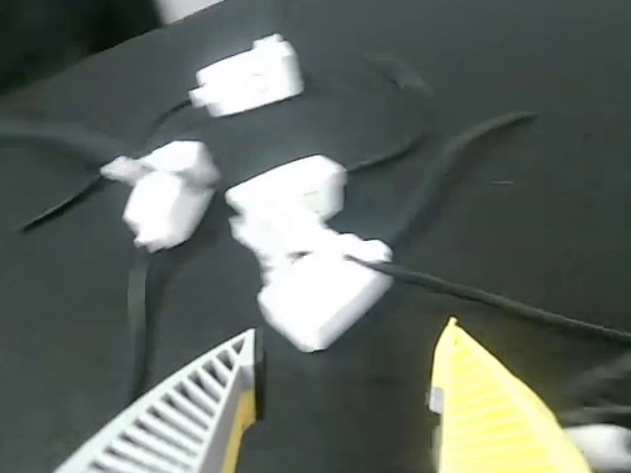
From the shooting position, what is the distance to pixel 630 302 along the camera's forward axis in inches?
9.53

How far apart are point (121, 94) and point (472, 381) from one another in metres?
0.344

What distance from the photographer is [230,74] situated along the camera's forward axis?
338mm

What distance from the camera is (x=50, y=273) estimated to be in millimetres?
287

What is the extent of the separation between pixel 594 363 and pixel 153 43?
0.351m

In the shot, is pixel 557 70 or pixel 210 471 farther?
pixel 557 70

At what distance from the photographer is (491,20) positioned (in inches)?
14.91

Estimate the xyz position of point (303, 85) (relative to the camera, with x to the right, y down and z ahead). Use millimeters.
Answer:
(-8, -95, 360)

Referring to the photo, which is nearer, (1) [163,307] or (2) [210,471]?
(2) [210,471]

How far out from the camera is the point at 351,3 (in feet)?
1.359

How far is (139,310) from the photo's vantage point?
26.6 centimetres

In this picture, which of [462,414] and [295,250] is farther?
[295,250]

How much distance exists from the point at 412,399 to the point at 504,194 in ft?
0.387

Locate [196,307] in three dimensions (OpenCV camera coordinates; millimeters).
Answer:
(-56, 33, 264)

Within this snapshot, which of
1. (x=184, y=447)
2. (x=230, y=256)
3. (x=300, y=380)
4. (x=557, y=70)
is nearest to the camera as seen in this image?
(x=184, y=447)

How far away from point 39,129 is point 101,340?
179 mm

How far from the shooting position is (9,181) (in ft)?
1.106

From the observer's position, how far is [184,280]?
275 millimetres

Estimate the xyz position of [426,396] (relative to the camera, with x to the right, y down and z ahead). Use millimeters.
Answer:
(44, 63, 226)

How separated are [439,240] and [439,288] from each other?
28 mm

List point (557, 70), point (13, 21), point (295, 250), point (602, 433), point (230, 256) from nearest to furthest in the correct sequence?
point (602, 433) < point (295, 250) < point (230, 256) < point (557, 70) < point (13, 21)

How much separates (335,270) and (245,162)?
11.0cm

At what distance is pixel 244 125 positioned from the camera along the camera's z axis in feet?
1.123
